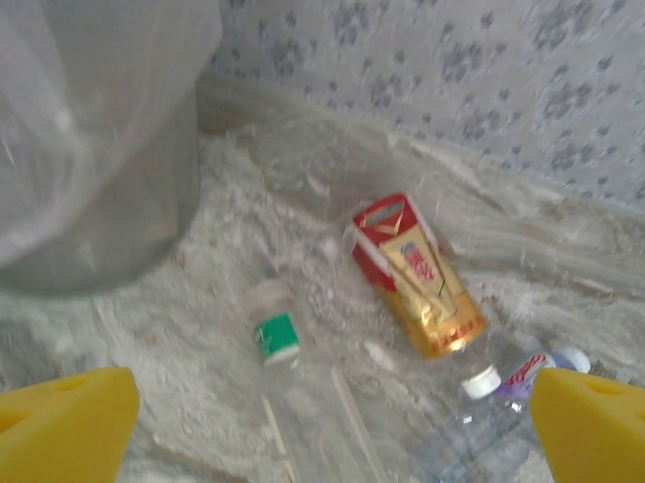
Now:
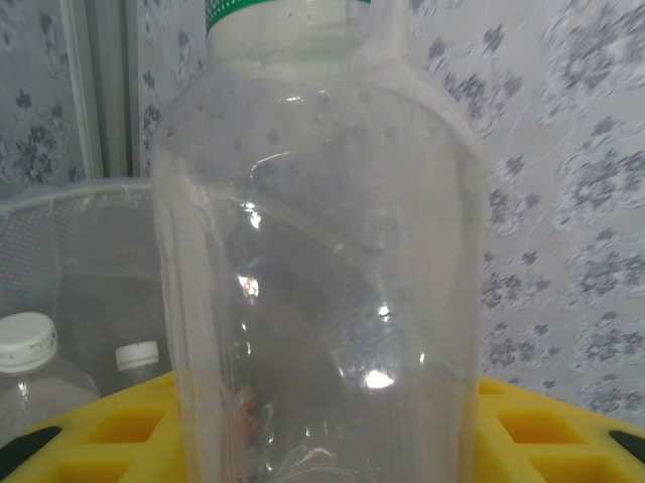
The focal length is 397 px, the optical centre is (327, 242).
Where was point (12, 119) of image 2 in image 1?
out of view
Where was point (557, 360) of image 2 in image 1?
out of view
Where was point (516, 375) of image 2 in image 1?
[448, 17]
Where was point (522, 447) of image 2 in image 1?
on the gripper
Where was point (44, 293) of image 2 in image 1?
out of view
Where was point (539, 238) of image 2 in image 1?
out of view
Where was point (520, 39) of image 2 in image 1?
out of view
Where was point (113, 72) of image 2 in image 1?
out of view
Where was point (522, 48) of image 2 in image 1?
out of view
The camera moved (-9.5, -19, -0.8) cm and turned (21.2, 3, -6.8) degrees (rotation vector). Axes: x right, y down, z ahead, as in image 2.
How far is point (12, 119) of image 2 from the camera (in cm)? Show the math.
Same point in image 1: out of view, so can't triangulate
Depth ≈ 27.1 cm
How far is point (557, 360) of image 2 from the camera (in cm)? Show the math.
Same point in image 1: out of view, so can't triangulate
Depth ≈ 38.4 cm
